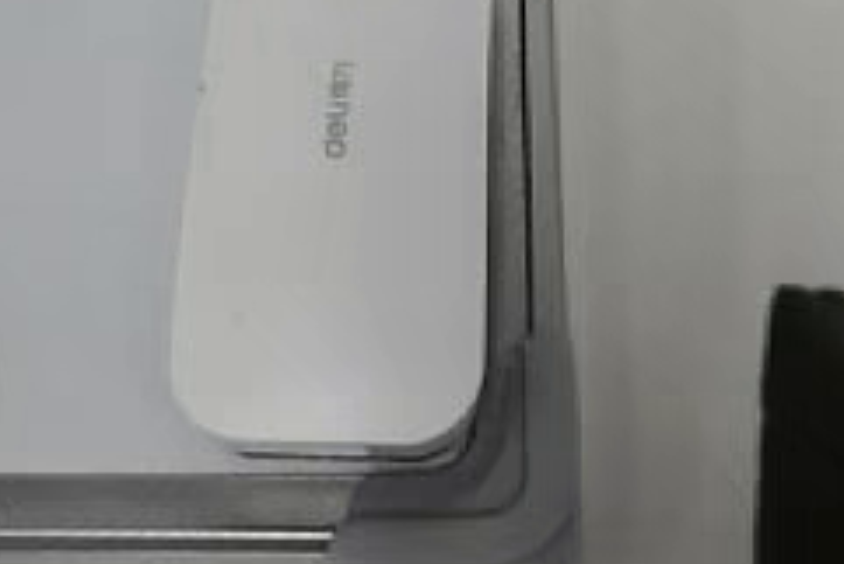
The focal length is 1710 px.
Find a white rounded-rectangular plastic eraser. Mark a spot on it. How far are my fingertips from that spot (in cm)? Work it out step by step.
Where the fingertips would meet: at (355, 412), depth ≈ 12.1 cm
White rounded-rectangular plastic eraser: at (330, 324), depth ≈ 33.4 cm
Forward = object depth - fingertip depth = 33.4 - 12.1 = 21.3 cm
Right of the fingertips ≈ -0.7 cm
Down from the fingertips ≈ 2.8 cm
Straight-line distance = sqrt(forward^2 + right^2 + down^2) = sqrt(21.3^2 + (-0.7)^2 + 2.8^2) = 21.5 cm
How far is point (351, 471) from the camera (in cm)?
33.8
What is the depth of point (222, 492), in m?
0.339
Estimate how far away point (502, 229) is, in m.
0.362
